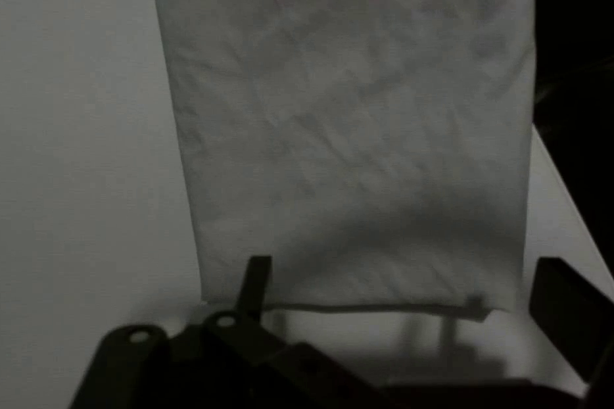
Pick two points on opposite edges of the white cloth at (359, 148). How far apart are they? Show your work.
Physical size: about 17.6 cm
Opposite edges: (180, 148), (528, 148)
Apparent size = 528 - 180 = 348 px
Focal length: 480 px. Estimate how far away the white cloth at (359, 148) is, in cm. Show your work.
Distance from the camera = focal length * physical size / apparent size = 480 * 17.6 / 348 = 24.3 cm
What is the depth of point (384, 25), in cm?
21.8
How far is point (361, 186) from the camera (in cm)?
24.4
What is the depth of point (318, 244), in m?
0.263
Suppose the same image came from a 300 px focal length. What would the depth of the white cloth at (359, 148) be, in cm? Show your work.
Distance from the camera = focal length * physical size / apparent size = 300 * 17.6 / 348 = 15.2 cm
